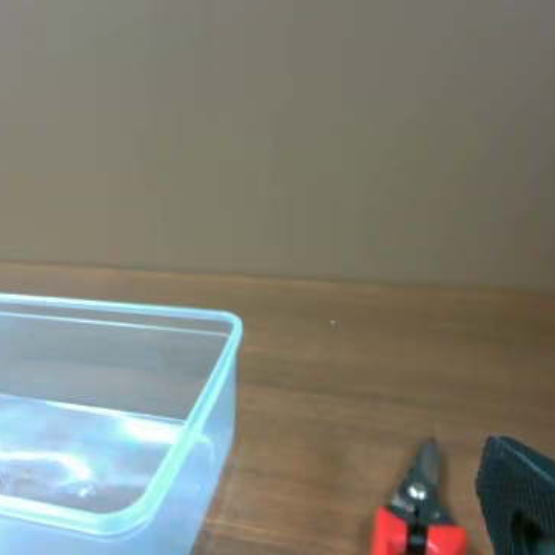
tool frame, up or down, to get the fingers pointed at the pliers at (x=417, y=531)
down
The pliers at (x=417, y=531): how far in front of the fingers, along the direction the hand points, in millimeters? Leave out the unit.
127
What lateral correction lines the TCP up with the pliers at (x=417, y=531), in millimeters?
right: 101
